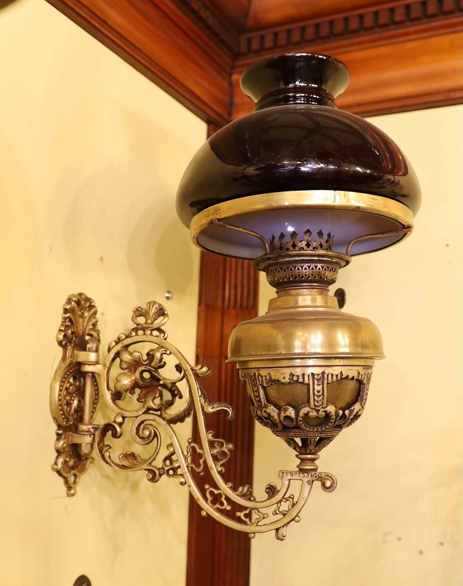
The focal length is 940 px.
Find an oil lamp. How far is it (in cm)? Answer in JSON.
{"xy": [304, 334], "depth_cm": 97.9}
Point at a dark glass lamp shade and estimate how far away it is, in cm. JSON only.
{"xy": [297, 166], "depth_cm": 95.3}
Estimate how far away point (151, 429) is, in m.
1.100
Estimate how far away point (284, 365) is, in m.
0.983
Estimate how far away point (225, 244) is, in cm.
114.0
